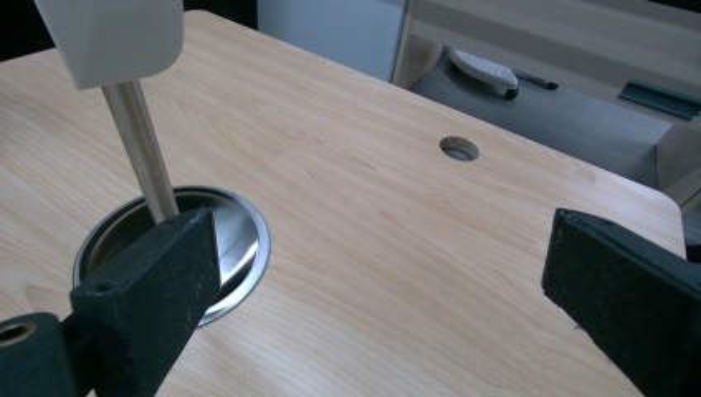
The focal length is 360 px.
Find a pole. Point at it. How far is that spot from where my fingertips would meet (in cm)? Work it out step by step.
Where the fingertips would meet: pixel (377, 225), depth ≈ 11.2 cm
Pole: pixel (144, 153), depth ≈ 21.5 cm
Forward = object depth - fingertip depth = 21.5 - 11.2 = 10.3 cm
Right of the fingertips ≈ -13.2 cm
Down from the fingertips ≈ -3.6 cm
Total distance = √(forward² + right² + down²) = √(10.3² + (-13.2)² + (-3.6)²) = 17.1 cm
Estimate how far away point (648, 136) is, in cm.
173.2
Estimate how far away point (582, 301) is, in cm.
8.3
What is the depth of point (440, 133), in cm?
46.0
